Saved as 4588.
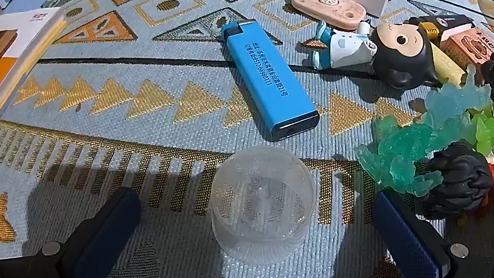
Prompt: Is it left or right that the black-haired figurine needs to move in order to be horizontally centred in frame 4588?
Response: left

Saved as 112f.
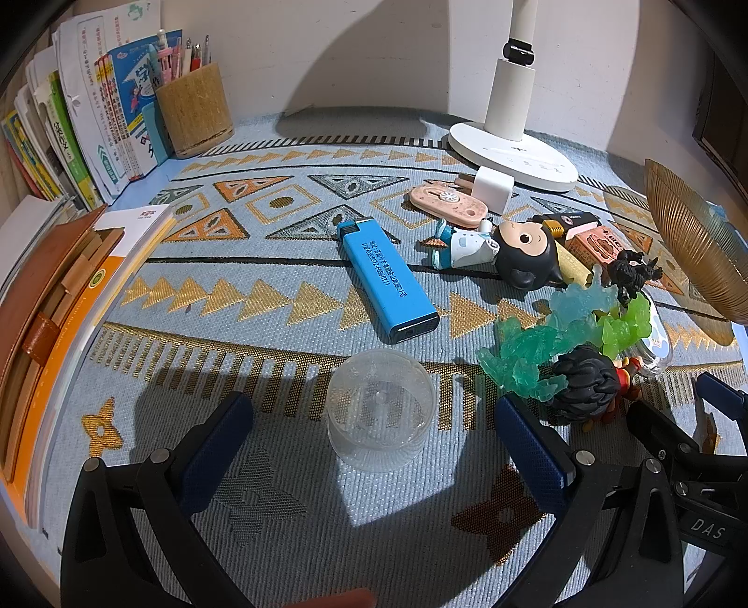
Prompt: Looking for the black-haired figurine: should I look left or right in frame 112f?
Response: right

